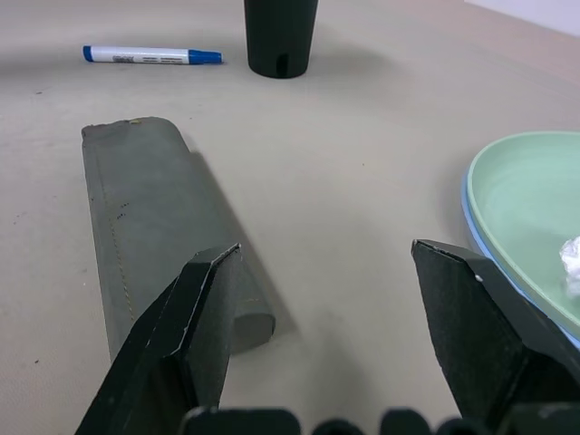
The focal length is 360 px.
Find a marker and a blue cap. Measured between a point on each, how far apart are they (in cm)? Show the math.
Marker: pixel (121, 54), depth ~ 29.2 cm
Blue cap: pixel (198, 56), depth ~ 29.6 cm
Offset across the image ~ 6.2 cm
Depth offset = 29.6 - 29.2 = 0.4 cm
Straight-line distance = sqrt(offset across the image**2 + depth offset**2) = sqrt(6.2**2 + 0.4**2) = 6.2 cm
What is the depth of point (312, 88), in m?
0.283
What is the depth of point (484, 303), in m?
0.067
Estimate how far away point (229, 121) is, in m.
0.240
